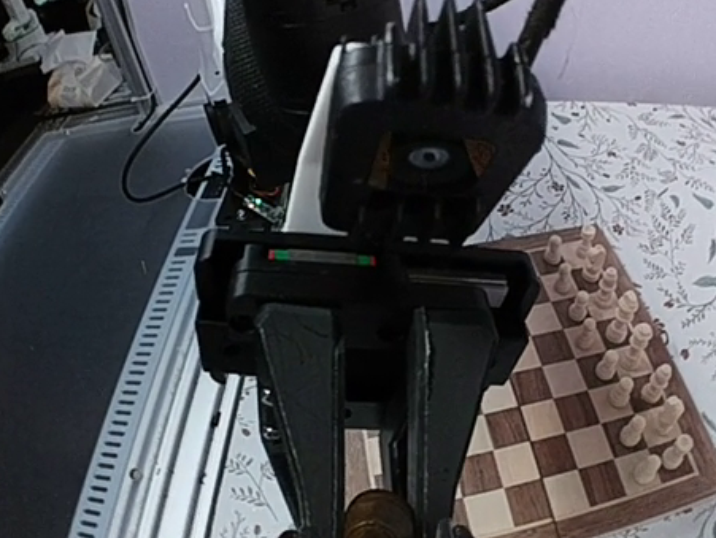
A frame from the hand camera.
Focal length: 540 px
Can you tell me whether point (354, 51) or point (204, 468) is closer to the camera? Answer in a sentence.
In this photo, of point (354, 51) and point (204, 468), the one closer to the camera is point (354, 51).
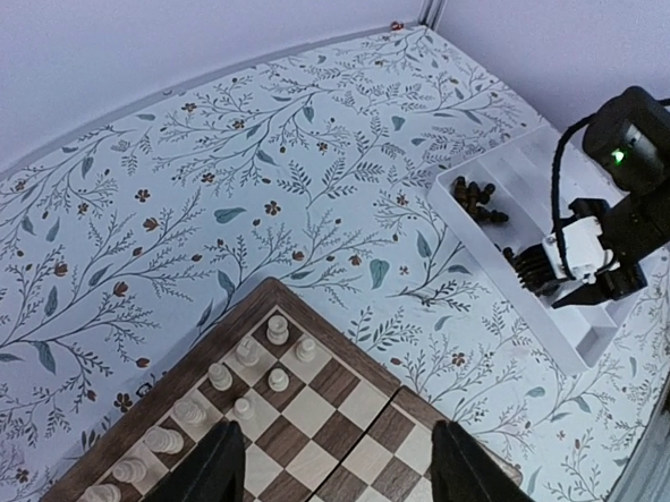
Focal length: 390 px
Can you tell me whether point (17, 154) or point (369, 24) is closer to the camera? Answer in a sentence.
In this photo, of point (17, 154) and point (369, 24), the one closer to the camera is point (17, 154).
